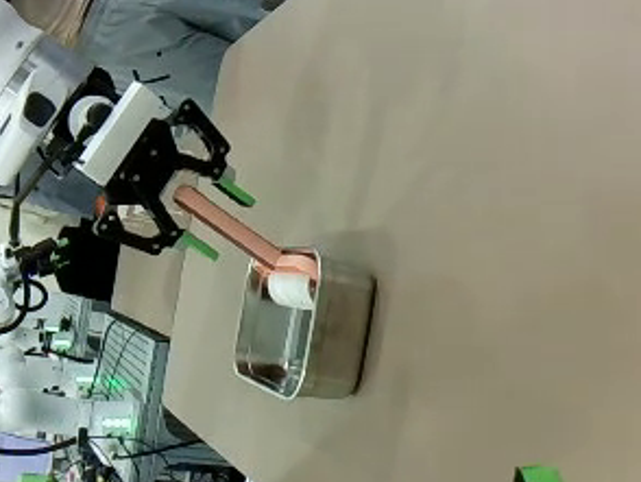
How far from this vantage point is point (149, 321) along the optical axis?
91.17 inches

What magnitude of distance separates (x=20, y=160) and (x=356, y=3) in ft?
1.328

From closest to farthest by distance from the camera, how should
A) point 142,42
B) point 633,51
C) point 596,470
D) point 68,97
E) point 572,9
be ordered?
point 596,470, point 633,51, point 572,9, point 68,97, point 142,42

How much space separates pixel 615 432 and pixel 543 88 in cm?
22.8

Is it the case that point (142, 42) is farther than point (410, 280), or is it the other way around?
point (142, 42)

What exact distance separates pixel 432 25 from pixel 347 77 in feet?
0.526

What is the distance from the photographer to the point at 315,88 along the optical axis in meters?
0.871

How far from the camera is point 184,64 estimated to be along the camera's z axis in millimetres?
1711

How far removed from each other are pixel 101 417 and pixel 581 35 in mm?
2001

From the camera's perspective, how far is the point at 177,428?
7.258 feet

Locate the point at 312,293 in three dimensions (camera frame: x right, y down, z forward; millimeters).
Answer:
(-6, 41, 623)

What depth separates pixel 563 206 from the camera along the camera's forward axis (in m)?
0.456

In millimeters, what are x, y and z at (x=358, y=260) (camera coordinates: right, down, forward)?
(33, 17, 689)

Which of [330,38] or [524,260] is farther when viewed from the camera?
[330,38]

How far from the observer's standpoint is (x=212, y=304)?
1058 mm

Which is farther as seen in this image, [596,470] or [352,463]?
[352,463]

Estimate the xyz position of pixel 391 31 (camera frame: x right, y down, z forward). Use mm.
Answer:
(66, -195, 716)

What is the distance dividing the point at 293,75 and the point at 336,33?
0.376ft

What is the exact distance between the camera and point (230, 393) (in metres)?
0.929

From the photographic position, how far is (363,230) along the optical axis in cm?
69.5

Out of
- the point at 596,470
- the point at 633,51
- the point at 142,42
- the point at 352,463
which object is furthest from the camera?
the point at 142,42

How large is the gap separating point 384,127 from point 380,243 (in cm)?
10.9

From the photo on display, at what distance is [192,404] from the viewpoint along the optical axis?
1.073m
